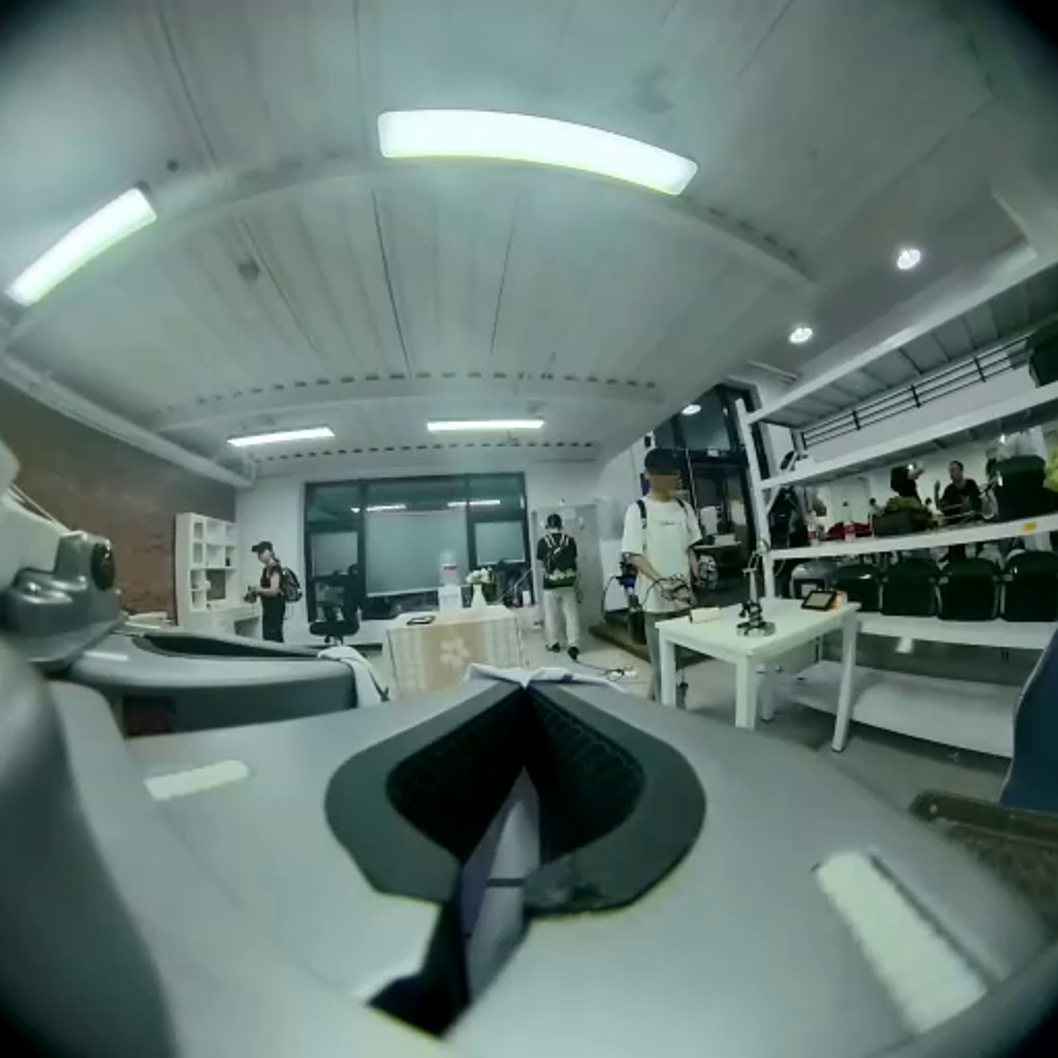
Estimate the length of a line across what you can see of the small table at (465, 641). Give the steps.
True size ≈ 77.8 cm
Endpoints: (390, 665), (517, 626)
Size in the image = √((517 − 390)² + (665 − 626)²) = 133 px
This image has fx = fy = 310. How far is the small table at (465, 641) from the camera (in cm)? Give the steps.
Distance = focal length × true size / size in the image = 310 × 77.8 / 133 = 181.3 cm
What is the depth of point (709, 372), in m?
2.41
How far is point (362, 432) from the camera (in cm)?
366.6
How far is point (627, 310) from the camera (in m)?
1.99
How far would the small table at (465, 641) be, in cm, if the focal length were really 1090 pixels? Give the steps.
Distance = focal length × true size / size in the image = 1090 × 77.8 / 133 = 637.6 cm
